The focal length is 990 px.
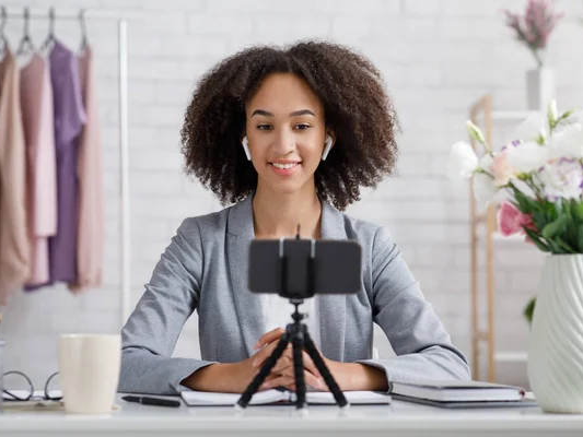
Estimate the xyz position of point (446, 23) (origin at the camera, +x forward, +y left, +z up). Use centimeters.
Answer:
(377, -59, 75)

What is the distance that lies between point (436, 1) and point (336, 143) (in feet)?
6.04

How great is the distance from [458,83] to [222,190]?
1.81 meters

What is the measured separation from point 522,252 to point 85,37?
1794mm

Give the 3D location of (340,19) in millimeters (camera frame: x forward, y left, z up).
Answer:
(3746, -186, 756)

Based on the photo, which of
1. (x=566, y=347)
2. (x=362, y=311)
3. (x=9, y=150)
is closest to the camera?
(x=566, y=347)

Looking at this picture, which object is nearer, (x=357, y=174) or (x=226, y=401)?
(x=226, y=401)

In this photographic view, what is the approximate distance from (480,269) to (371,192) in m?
0.51

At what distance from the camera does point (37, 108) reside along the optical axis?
10.8 feet

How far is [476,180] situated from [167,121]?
2.50m

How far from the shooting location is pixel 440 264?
3.72m

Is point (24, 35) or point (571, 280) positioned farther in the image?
point (24, 35)

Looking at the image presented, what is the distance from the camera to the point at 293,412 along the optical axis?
1.17 m

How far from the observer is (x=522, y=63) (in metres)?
3.78

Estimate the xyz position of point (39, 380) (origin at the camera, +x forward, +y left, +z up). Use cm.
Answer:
(361, 92, -59)

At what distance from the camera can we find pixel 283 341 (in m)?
1.23

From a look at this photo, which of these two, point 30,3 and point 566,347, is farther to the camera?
point 30,3

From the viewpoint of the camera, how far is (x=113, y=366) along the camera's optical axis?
1.20 metres

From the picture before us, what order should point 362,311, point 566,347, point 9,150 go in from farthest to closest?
point 9,150, point 362,311, point 566,347

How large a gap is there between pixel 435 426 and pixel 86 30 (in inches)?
114

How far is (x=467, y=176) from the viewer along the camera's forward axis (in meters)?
1.30

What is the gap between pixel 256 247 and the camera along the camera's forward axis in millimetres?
1202

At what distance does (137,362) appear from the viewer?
1.68 m
